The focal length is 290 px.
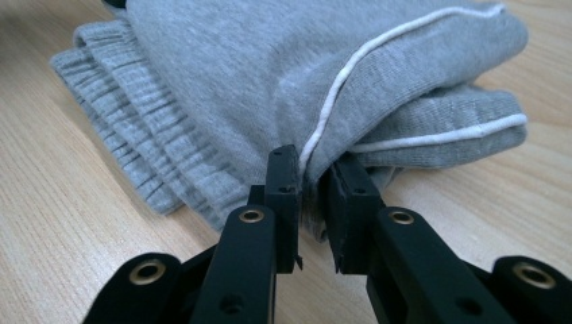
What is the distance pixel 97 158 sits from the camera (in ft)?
0.500

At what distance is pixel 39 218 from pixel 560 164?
0.250 meters

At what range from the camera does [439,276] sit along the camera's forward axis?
0.053 m

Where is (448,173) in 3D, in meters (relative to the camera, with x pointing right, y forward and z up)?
(0.079, 0.141, -0.006)

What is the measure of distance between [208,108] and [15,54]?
184 mm

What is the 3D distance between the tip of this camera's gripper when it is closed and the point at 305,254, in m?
0.034

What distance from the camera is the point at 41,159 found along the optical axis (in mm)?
153

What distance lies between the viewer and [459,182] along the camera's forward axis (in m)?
0.138

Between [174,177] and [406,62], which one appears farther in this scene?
[174,177]

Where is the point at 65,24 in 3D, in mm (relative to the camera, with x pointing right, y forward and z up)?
(-161, 213, 100)

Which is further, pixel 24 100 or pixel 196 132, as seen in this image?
pixel 24 100

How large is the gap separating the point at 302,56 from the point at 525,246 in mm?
121

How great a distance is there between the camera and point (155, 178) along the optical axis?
0.405 feet

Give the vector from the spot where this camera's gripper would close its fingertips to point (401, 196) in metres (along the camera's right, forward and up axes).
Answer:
(0.045, 0.023, -0.010)

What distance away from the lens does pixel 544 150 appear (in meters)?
0.145

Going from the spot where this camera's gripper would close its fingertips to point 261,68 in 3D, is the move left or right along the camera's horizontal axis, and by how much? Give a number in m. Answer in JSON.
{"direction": "left", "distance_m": 0.018}

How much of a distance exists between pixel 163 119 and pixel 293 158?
61mm

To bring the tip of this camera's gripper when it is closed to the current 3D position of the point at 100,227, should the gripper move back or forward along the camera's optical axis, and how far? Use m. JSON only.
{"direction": "forward", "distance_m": 0.020}

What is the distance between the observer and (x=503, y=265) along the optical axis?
57 millimetres

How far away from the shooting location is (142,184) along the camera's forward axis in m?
0.124

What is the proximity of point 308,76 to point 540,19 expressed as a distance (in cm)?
20.2

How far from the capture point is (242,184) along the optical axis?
0.107 m

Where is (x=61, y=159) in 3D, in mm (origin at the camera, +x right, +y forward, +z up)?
(-117, 152, 1)

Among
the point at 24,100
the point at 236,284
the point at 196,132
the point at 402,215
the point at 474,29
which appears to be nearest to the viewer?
the point at 236,284

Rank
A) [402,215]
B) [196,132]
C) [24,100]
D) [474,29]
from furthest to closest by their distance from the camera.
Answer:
[24,100], [196,132], [474,29], [402,215]

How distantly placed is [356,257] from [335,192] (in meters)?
0.018

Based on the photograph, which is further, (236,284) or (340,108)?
(340,108)
